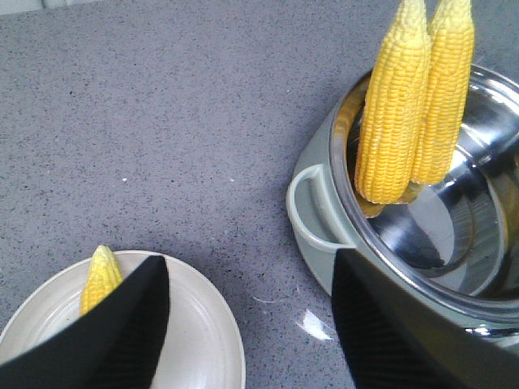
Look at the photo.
How far is the corn located at (395, 96) from where the picture was taken? Report lengths in inches. Roughly is fine. Answer in JSON.
Answer:
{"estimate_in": 12}
Teleop check — nudging the hand 11 inches forward, would it still be short of the white plate located at (203, 356)? Answer in JSON.
Answer:
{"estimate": false}
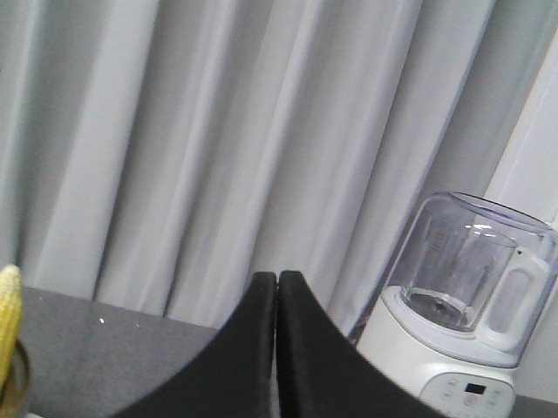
How far is the corn located at (10, 274) from where the picture was taken? Report lengths in inches. Roughly is fine. Answer in JSON.
Answer:
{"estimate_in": 16}
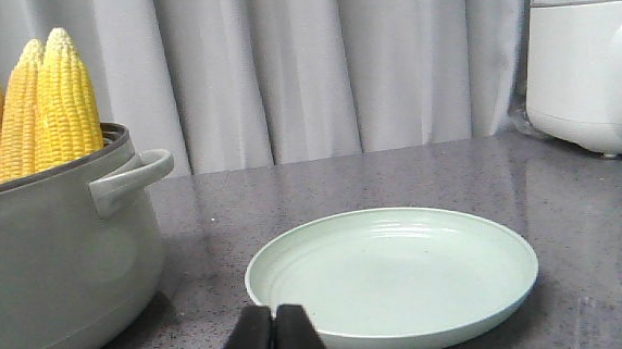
How far is the cream plate located at (390, 281) from where the picture was taken? Report lengths in inches. Roughly is fine. Answer in JSON.
Answer:
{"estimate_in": 16}
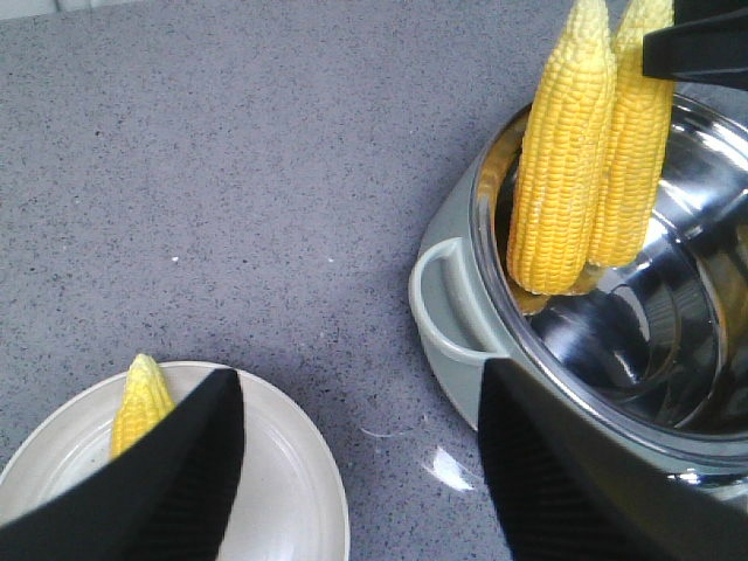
How far is the corn located at (573, 105) from where the picture was taken? Report lengths in inches. Roughly is fine. Answer in JSON.
Answer:
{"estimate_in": 12}
